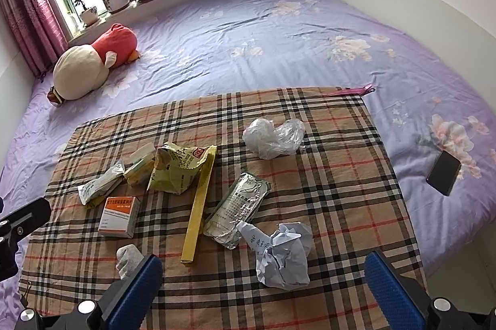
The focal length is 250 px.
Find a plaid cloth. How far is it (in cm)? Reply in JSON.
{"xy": [346, 201], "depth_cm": 27.1}
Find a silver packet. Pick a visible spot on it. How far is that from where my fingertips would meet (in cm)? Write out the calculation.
Where the fingertips would meet: pixel (266, 252), depth ≈ 12.9 cm
Silver packet: pixel (237, 209), depth ≈ 26.8 cm
Forward = object depth − fingertip depth = 26.8 − 12.9 = 13.9 cm
Right of the fingertips ≈ -3.1 cm
Down from the fingertips ≈ -0.9 cm
Distance = √(forward² + right² + down²) = √(13.9² + (-3.1)² + (-0.9)²) = 14.3 cm
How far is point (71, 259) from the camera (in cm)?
25.2
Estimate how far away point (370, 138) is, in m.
0.320
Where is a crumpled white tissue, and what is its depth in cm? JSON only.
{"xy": [130, 259], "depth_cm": 22.5}
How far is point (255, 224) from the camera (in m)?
0.266
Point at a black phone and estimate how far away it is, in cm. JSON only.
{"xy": [443, 172], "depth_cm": 56.4}
